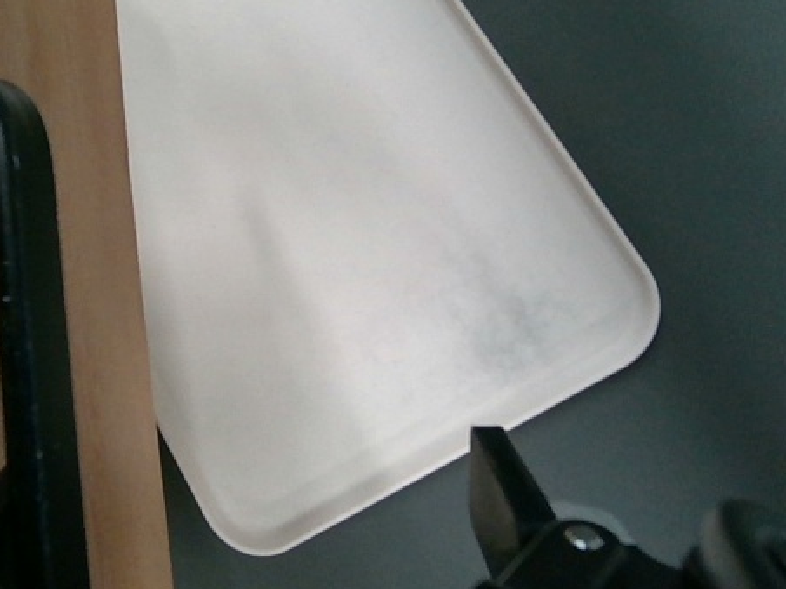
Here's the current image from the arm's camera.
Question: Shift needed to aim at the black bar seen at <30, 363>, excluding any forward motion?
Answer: It needs 1.6 inches left and 1.2 inches up.

